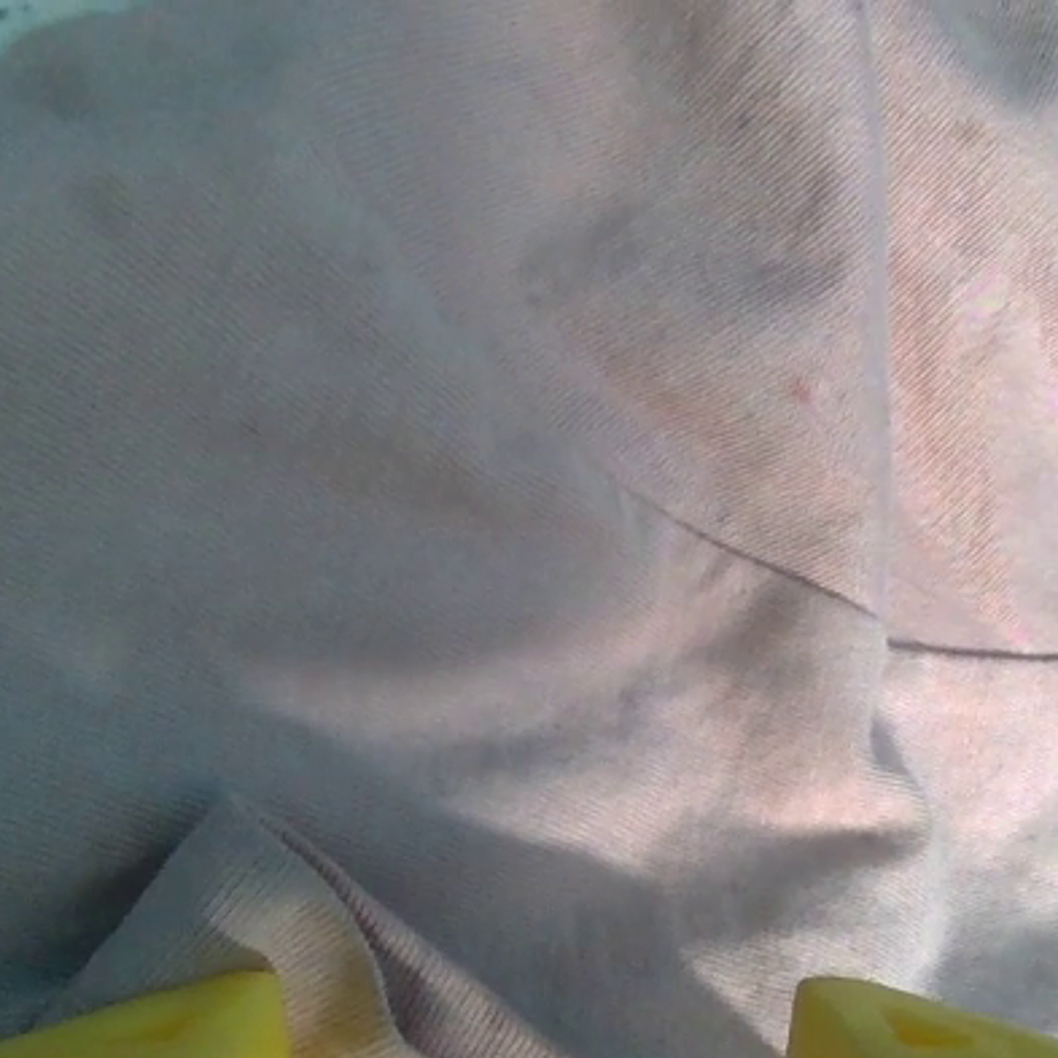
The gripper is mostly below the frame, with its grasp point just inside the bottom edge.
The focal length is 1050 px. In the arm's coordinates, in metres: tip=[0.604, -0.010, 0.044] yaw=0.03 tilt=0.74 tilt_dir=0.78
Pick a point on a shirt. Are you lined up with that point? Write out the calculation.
Shirt: at (472, 537)
Going straight down, the gripper lands at: (452, 983)
Offset right in the picture ≈ 0.007 m
Offset up in the picture ≈ 0.046 m
Picture right, in the arm's axes = (cos(yaw), sin(yaw)) = (cos(0.03), sin(0.03)) = (1.000, 0.030)
Picture up, in the arm's axes = (-sin(yaw), cos(yaw)) = (-0.030, 1.000)
Move = offset right × picture right + offset up × picture up = 0.007 × (1.000, 0.030) + 0.046 × (-0.030, 1.000) = (0.006, 0.046) m
Target = tip + move = (0.604, -0.010) + (0.006, 0.046) = (0.610, 0.036) m
Length of the move = √(0.006² + 0.046²) = 0.046 m
Lined up (within 0.02 m)? 0.046 ≥ 0.02, so no
